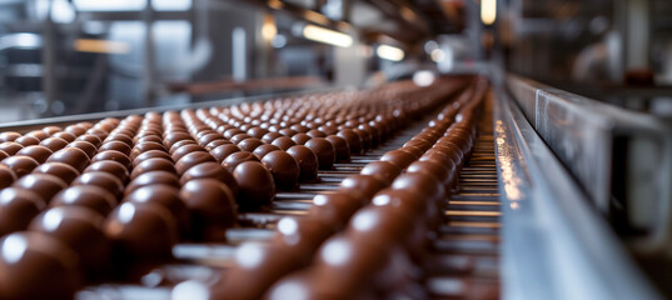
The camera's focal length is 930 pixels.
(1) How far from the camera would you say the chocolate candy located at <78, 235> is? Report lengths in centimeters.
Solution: roughly 28.7 centimeters
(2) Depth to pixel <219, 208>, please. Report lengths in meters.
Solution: roughly 0.346 meters
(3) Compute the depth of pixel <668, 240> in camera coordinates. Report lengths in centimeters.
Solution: roughly 27.8 centimeters
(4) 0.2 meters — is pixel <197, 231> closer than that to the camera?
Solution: no
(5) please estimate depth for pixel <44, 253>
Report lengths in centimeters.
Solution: roughly 26.2 centimeters
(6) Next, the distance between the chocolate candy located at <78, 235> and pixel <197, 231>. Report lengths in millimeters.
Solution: roughly 62 millimeters
